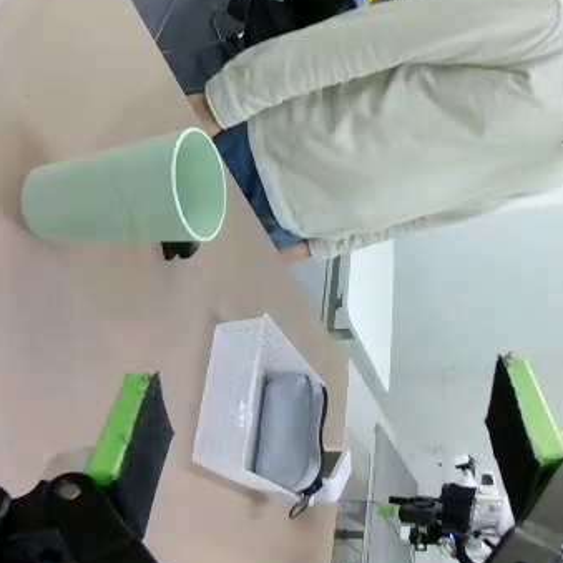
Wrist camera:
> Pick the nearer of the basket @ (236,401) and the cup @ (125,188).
It looks like the cup is nearer.
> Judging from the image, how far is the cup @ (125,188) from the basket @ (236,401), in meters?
About 0.394 m.
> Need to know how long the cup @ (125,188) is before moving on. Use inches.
Looks like 6.8 in.
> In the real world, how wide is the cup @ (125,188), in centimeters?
Best guess: 7.5 cm.
